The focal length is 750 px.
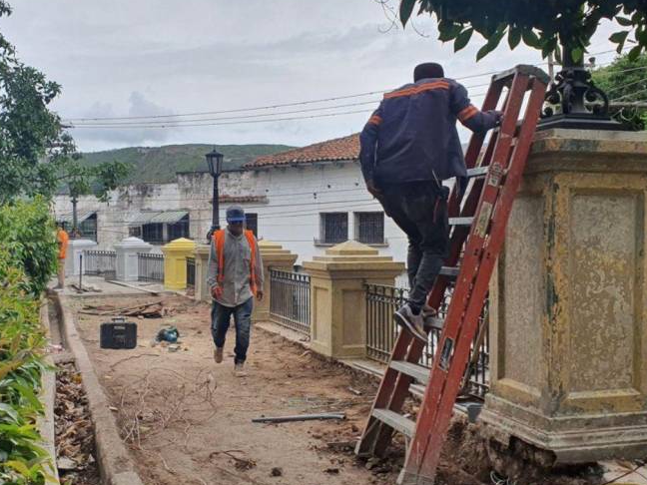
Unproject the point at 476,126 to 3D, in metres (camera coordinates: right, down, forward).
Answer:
(0.89, -0.68, 4.36)

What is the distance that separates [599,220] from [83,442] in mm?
4046

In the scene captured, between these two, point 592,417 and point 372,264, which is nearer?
point 592,417

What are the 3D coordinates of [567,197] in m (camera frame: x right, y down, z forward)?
(1.35, -0.25, 4.13)

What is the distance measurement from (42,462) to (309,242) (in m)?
35.6

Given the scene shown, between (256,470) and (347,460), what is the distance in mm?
628

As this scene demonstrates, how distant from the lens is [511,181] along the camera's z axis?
4.19 meters

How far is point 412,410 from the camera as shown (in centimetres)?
642

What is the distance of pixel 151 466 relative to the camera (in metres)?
4.91

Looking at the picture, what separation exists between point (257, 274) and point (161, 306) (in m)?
8.14

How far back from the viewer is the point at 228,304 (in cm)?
862

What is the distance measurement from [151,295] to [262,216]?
2016 centimetres

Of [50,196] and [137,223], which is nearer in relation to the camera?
[50,196]

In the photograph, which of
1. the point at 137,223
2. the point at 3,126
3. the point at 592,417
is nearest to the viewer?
the point at 592,417

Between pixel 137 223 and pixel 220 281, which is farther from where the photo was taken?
pixel 137 223

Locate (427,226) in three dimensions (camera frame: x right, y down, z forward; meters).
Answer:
(0.63, -0.10, 4.51)

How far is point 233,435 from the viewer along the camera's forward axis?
19.1 ft

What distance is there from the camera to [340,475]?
4716mm

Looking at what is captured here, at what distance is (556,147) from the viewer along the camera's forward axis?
4.05 meters

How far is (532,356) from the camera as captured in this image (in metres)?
4.31

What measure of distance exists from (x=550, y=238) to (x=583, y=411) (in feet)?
3.24

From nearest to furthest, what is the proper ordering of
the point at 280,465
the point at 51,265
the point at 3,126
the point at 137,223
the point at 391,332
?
the point at 280,465
the point at 391,332
the point at 51,265
the point at 3,126
the point at 137,223

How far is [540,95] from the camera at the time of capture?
4.27 meters
